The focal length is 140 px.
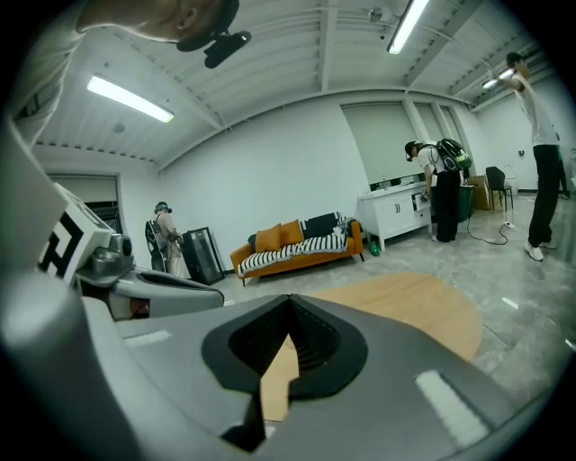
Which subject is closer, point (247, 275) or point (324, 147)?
point (247, 275)

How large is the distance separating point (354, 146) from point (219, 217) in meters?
2.636

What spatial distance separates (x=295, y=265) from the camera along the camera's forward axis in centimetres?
157.1

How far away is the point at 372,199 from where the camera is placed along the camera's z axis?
157.9 cm

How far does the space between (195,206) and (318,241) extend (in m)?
2.383

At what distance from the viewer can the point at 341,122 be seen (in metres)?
1.858

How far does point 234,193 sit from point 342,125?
7.133 ft

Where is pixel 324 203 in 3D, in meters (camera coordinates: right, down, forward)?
(0.545, -0.381, 2.078)

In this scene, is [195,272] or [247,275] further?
[195,272]

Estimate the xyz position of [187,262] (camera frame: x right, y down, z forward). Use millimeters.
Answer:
(-1893, 654, 2119)

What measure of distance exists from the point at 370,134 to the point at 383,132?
303 millimetres

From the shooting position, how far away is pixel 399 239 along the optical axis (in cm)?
172.3

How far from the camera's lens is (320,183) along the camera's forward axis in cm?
204.4

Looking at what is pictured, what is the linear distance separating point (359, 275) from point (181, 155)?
12.281 feet

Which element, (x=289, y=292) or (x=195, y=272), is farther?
(x=195, y=272)

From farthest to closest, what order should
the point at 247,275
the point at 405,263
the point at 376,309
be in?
the point at 247,275, the point at 405,263, the point at 376,309

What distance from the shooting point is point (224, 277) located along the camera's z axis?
90.45 inches

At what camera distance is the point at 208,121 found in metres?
1.635

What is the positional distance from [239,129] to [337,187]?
2.029 metres

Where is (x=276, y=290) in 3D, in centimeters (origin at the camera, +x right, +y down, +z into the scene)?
(-15.4, 74.2, 149.8)

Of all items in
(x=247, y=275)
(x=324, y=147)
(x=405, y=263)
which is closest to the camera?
(x=405, y=263)

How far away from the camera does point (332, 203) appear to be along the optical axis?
2.066m

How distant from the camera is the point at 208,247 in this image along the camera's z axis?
226.8 centimetres
